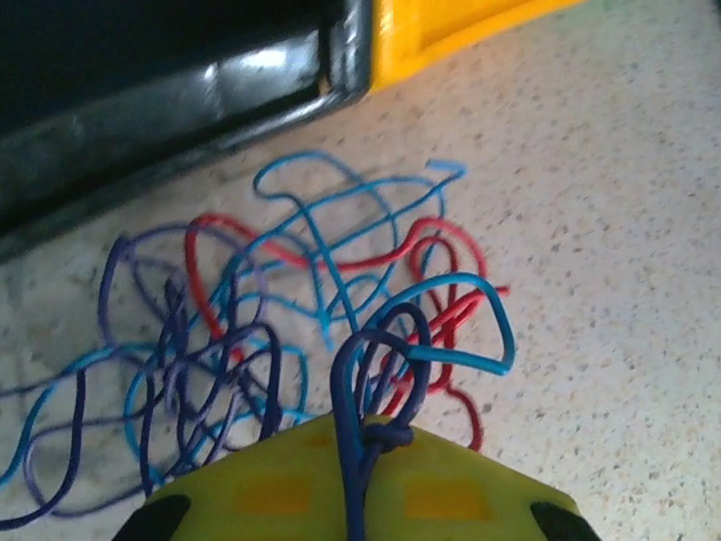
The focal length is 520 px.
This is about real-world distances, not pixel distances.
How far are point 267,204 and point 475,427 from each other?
10.3cm

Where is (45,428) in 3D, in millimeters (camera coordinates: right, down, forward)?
(-78, 39, 128)

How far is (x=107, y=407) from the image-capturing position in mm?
134

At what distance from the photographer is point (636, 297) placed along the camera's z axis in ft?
0.744

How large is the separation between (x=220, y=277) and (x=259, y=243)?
1.6 centimetres

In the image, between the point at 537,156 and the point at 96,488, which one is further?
the point at 537,156

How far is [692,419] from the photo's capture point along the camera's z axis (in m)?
0.232

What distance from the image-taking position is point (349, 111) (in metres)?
0.177

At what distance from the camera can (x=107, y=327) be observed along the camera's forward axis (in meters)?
0.137

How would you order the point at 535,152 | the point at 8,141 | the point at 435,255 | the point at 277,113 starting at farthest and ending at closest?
the point at 535,152
the point at 435,255
the point at 277,113
the point at 8,141

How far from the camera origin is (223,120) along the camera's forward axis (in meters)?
0.124

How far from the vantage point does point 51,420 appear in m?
0.128

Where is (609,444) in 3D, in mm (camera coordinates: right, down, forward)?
(99, 69, 209)

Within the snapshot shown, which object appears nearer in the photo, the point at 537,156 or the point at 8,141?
the point at 8,141

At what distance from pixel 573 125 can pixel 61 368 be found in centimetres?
21.1

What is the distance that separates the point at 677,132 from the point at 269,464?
26.7 cm

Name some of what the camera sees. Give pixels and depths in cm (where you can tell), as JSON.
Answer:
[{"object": "black bin", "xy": [124, 55], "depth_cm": 14.5}, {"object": "desk", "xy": [617, 201], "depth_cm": 22.9}, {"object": "dark blue strand", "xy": [351, 388]}]

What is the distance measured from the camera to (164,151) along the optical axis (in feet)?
0.383
